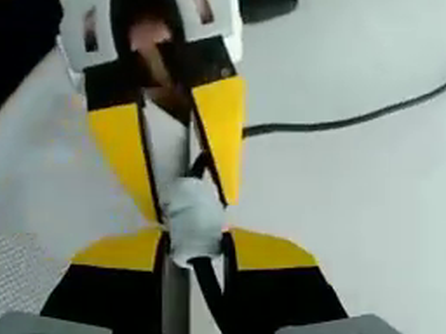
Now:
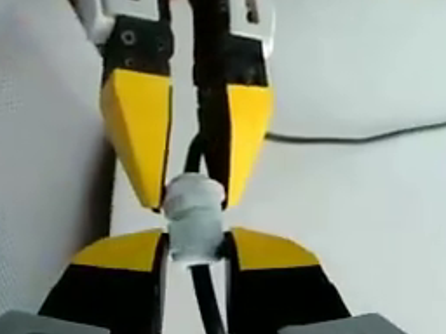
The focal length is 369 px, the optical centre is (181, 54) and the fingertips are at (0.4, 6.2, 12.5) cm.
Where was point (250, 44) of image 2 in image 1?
[209, 44]
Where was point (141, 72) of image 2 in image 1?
[111, 106]
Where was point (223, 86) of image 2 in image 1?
[191, 91]
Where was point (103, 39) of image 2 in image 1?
[83, 91]
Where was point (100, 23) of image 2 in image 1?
[75, 80]
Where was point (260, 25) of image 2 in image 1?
[216, 22]
